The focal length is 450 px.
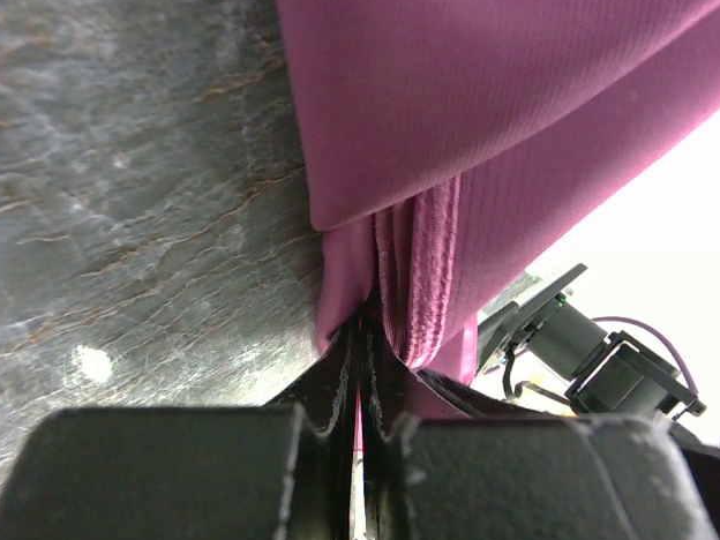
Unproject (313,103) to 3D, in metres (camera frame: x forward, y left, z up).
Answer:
(0.078, 0.008, 0.029)

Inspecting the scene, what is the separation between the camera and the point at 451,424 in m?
0.034

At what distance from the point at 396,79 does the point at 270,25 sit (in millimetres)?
22

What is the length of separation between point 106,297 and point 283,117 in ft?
0.140

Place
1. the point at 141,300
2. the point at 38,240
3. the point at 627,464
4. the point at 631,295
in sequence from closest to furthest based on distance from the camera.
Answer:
the point at 627,464 < the point at 38,240 < the point at 141,300 < the point at 631,295

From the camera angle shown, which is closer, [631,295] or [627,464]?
[627,464]

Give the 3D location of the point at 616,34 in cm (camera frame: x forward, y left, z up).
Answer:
(7.6, -4.4, 4.0)

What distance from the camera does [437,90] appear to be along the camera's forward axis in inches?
3.00

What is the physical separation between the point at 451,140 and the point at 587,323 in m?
0.402

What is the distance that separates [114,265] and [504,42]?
0.242 feet

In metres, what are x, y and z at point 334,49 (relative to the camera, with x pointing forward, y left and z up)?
(0.071, 0.004, 0.035)

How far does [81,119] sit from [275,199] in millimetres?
39

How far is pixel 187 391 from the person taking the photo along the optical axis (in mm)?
111

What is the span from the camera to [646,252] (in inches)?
25.35

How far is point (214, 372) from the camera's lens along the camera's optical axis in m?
0.114

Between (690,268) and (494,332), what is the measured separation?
41.9 cm

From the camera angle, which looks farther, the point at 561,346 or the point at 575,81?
the point at 561,346

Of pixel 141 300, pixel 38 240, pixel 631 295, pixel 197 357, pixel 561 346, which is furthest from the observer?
pixel 631 295

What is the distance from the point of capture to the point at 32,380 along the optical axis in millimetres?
76

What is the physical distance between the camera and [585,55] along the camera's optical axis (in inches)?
3.03

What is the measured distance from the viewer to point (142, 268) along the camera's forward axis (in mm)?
78

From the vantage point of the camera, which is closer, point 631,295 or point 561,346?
point 561,346

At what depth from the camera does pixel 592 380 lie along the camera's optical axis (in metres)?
0.402
